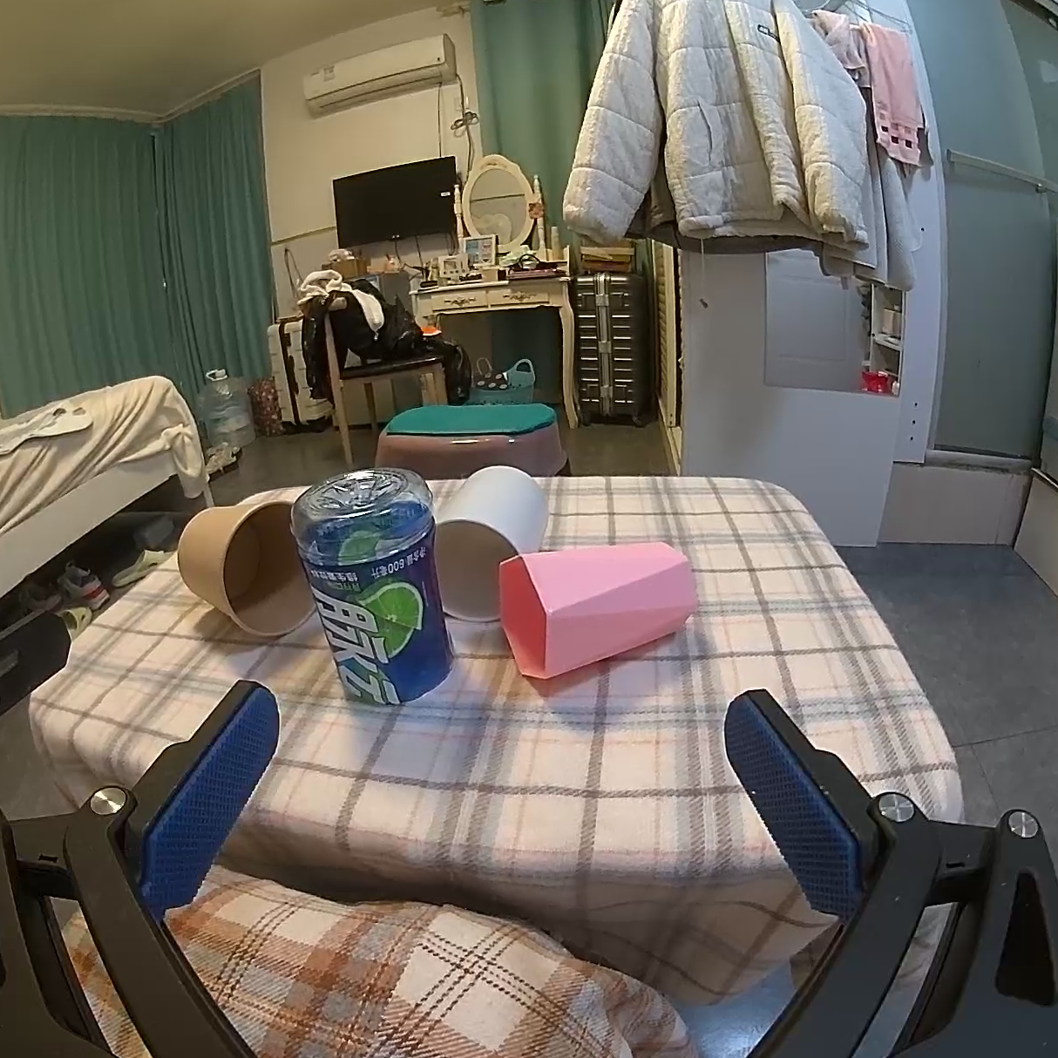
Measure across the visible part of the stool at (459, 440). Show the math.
Actual size ≈ 31.5 cm
Edge pixels: (378, 442), (559, 439)
Apparent size = √((559 - 378)² + (442 - 439)²) = 181 px
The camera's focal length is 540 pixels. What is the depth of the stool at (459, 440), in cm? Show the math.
Distance = focal length · actual size / apparent size = 540 · 31.5 / 181 = 94.0 cm
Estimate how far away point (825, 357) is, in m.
1.209
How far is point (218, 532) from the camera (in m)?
0.303
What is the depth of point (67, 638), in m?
0.121
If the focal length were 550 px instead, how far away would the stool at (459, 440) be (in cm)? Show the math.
Distance = focal length · actual size / apparent size = 550 · 31.5 / 181 = 95.7 cm
